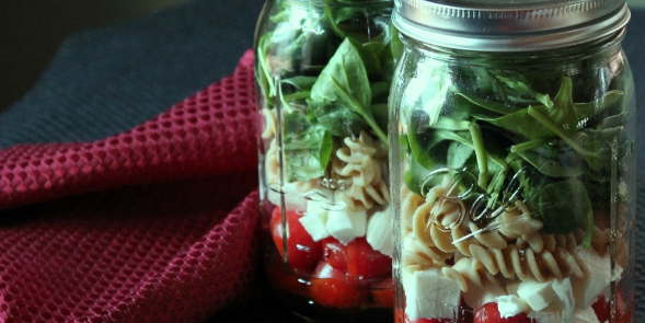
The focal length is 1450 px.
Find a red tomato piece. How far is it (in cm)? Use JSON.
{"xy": [295, 241], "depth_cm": 67.3}
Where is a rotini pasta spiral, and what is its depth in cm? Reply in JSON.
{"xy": [527, 263], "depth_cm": 55.1}
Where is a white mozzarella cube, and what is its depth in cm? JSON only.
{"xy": [590, 277], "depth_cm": 56.2}
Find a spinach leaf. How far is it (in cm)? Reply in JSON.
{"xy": [347, 85], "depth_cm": 61.2}
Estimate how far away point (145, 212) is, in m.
0.768
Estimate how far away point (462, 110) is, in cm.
54.5
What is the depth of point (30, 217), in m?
0.762
